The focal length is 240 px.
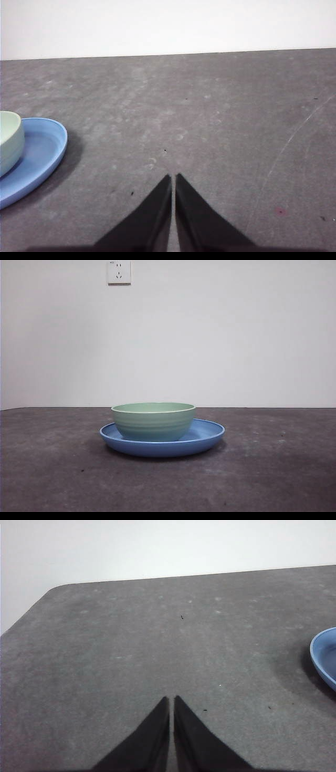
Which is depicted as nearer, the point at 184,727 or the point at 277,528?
the point at 184,727

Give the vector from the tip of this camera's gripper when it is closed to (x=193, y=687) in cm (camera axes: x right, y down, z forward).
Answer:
(2.7, 2.4, 18.3)

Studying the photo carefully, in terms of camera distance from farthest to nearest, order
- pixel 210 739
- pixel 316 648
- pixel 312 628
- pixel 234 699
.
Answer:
pixel 312 628
pixel 316 648
pixel 234 699
pixel 210 739

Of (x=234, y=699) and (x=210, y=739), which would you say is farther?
(x=234, y=699)

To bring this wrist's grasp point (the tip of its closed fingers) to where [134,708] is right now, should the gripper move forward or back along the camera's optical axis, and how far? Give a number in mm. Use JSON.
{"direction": "forward", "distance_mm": 157}

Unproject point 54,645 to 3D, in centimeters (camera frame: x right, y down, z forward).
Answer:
(-20.1, -0.2, 41.0)

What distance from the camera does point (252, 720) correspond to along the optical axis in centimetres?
25.9

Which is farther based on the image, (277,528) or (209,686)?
(277,528)

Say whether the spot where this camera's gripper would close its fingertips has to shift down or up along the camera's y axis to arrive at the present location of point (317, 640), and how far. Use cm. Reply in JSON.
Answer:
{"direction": "up", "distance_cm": 3.8}

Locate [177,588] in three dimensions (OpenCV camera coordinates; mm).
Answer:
(15, -149, 621)

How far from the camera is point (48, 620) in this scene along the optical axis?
0.49 metres

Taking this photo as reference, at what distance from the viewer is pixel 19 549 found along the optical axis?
0.63m

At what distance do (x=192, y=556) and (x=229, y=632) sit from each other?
1.134 feet

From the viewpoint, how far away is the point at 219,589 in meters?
0.60

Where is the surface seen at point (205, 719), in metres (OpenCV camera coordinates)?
(0.038, 0.080, 0.263)

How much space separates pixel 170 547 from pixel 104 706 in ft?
1.68

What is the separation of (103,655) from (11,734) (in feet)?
0.52

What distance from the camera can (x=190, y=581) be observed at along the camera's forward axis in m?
0.67

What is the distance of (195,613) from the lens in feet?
1.61

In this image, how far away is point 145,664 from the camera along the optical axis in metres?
0.35

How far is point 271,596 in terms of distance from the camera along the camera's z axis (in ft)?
1.79

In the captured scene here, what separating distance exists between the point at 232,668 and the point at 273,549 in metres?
0.51

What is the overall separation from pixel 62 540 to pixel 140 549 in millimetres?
202

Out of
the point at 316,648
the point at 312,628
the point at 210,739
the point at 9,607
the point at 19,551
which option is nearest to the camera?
the point at 210,739

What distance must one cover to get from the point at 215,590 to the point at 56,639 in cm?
38.1

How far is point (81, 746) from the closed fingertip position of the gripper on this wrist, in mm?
167

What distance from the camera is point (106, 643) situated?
407 mm
